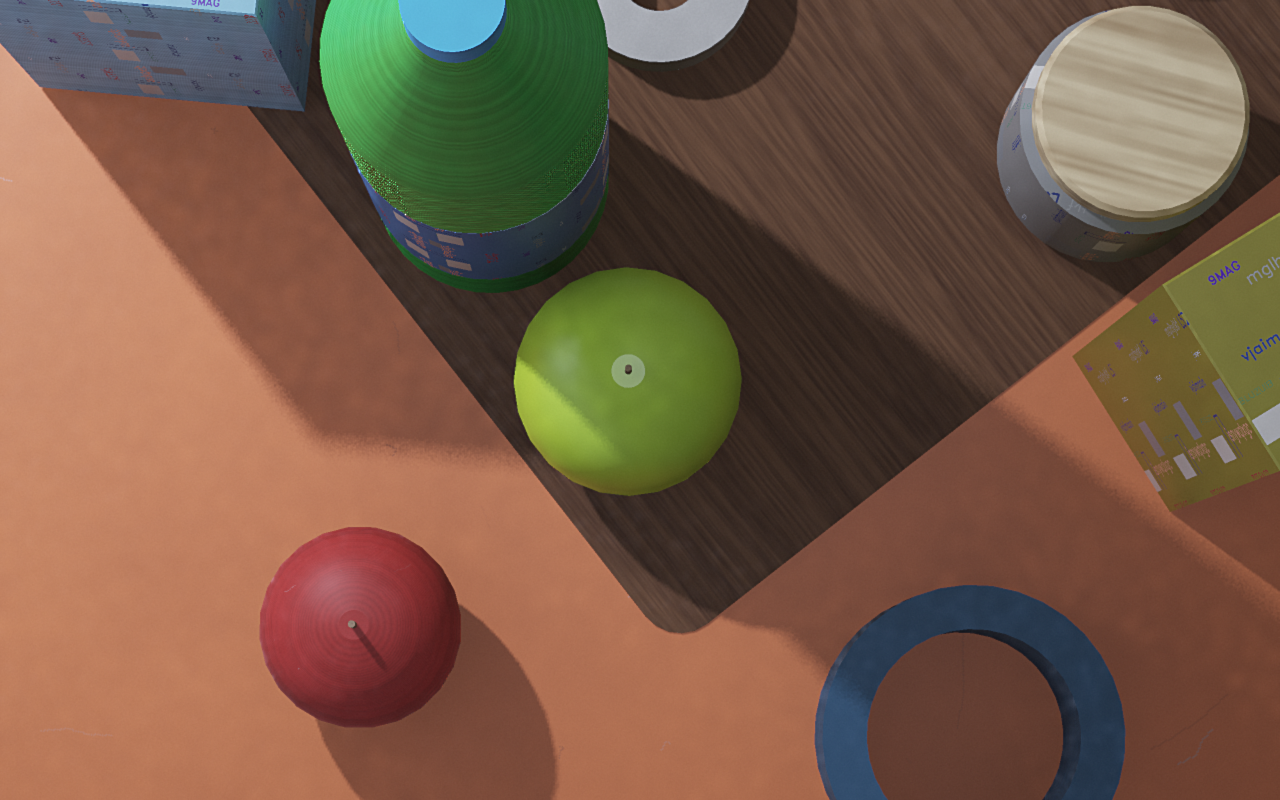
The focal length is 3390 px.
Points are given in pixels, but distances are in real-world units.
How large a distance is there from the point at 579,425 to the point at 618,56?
0.154 metres

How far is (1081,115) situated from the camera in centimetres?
116.8

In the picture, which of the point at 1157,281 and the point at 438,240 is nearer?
the point at 438,240

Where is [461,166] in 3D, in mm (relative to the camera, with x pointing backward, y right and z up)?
(-1015, -54, 70)

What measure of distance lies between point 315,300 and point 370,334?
0.024 meters

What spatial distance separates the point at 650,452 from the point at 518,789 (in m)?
0.144

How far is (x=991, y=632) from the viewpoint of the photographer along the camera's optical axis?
1.213 metres

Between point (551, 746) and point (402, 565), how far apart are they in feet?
0.328

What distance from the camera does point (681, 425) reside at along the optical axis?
1.187 m

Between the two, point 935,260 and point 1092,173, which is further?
point 935,260

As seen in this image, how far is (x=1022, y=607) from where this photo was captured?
3.946 ft

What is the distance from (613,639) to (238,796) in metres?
0.149

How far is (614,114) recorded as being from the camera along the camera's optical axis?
126.6 centimetres

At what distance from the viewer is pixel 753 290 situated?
1260mm

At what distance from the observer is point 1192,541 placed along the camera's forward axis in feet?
4.113

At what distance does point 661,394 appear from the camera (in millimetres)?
1182

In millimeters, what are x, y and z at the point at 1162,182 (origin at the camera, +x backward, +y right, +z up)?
(-1166, 180, 75)

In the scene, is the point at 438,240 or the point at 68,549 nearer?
the point at 438,240

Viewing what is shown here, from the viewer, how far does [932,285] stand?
1.261m

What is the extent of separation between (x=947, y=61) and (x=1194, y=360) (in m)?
0.237

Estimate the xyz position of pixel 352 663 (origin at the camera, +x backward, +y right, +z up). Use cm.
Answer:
(-118.2, -10.0, -9.2)
